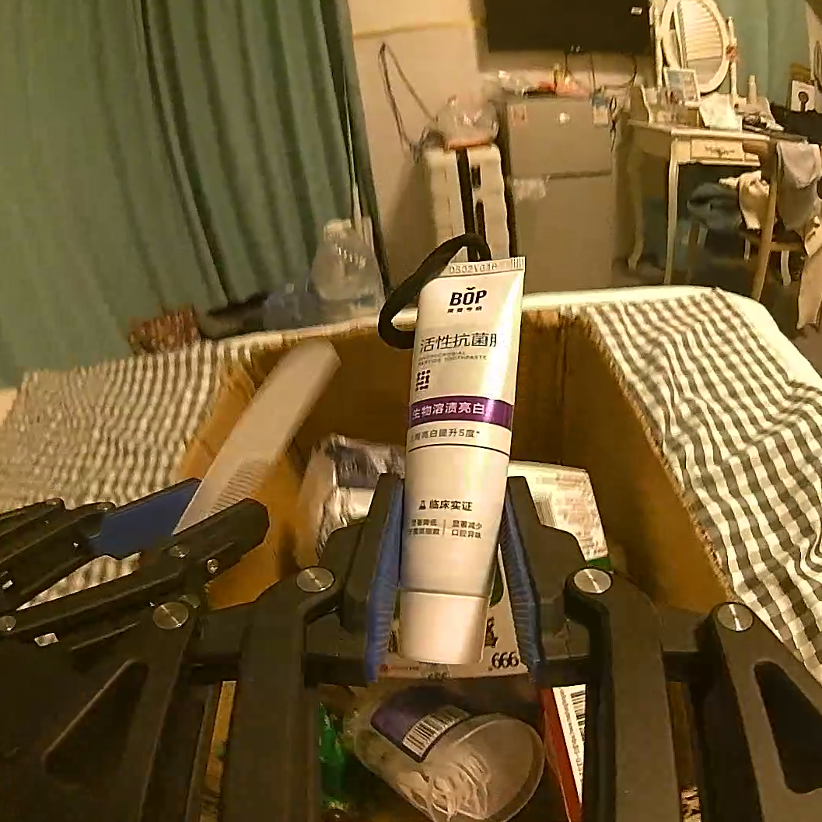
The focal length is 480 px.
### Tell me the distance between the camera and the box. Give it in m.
0.257 metres

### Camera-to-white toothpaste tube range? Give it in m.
0.112 metres

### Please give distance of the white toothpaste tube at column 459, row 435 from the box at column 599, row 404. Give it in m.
0.166 metres

